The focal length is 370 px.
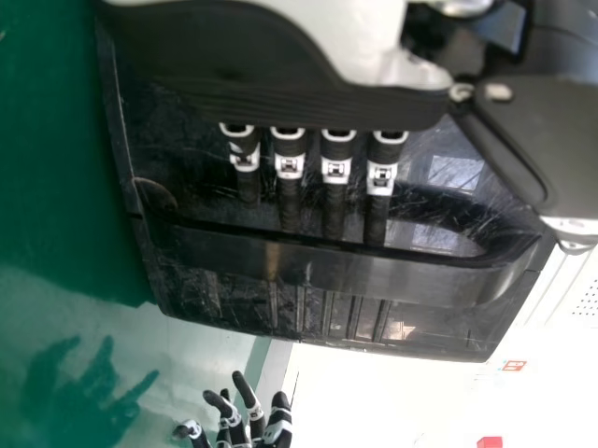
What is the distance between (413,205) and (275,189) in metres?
0.068

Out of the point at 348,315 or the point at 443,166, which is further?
the point at 348,315

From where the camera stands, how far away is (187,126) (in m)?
0.172

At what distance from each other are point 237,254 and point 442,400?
1.109 meters

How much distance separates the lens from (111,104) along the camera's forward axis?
0.563 ft

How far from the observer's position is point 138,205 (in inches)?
8.02

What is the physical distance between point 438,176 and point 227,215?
110 millimetres

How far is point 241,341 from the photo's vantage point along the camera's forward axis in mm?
518

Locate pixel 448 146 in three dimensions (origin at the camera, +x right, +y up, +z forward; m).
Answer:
(0.064, 0.032, 0.157)

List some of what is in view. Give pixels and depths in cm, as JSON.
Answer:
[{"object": "handle bar", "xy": [328, 271], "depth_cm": 17.6}]

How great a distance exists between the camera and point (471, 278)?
15.7 centimetres

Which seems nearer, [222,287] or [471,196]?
[471,196]

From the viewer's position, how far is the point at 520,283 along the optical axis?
0.187m

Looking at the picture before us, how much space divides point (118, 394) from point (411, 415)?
1.084 metres

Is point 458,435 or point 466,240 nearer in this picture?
point 466,240

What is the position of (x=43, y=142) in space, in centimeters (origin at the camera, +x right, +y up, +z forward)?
(-12.6, 3.6, 14.5)

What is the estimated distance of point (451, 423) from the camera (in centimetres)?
101.5

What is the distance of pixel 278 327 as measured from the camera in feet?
0.791
